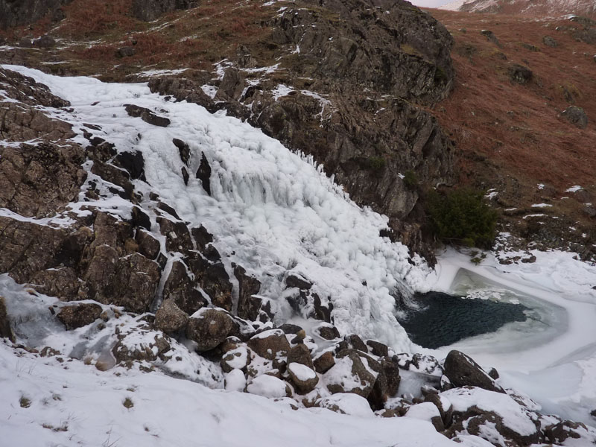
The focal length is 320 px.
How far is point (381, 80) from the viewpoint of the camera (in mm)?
28156

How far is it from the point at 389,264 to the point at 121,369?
1446 cm

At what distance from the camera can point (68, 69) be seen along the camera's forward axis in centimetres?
2203

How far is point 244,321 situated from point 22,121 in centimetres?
1014

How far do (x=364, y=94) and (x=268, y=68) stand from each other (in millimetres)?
7851

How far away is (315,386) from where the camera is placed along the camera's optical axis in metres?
7.85

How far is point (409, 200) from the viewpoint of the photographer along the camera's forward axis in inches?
845

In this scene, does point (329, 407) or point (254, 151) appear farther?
point (254, 151)

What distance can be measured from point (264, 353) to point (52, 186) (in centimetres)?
775

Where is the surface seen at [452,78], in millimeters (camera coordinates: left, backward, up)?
(-17294, -35938, 16211)

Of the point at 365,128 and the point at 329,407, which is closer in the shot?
the point at 329,407

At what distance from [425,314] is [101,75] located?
25.5m

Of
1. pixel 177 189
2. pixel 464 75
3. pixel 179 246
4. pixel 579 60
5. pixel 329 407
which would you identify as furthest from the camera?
pixel 579 60

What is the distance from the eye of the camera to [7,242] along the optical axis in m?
7.73

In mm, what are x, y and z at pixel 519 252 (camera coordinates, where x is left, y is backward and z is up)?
(-15168, -21984, -2014)

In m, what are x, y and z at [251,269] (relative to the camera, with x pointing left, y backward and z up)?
(1.75, -12.06, -1.72)

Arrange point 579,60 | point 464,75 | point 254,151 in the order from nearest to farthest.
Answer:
point 254,151 < point 464,75 < point 579,60

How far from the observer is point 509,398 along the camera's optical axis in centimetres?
869

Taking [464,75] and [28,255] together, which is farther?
[464,75]

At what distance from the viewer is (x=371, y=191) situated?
2045 cm

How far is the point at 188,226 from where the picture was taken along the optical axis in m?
11.5

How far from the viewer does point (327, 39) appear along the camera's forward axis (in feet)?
86.5

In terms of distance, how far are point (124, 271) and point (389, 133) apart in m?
20.5
